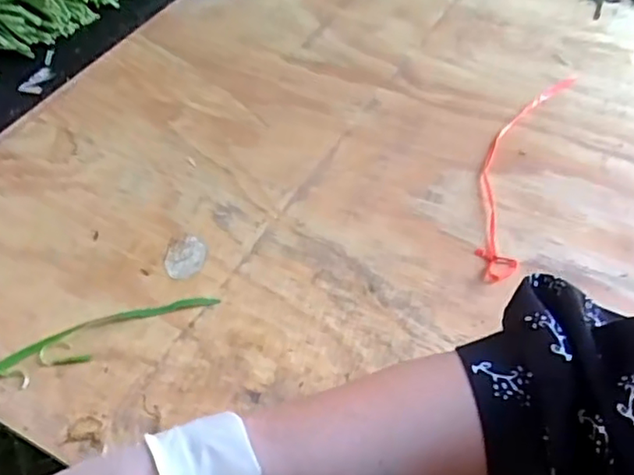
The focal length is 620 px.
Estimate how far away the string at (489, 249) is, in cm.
56.9
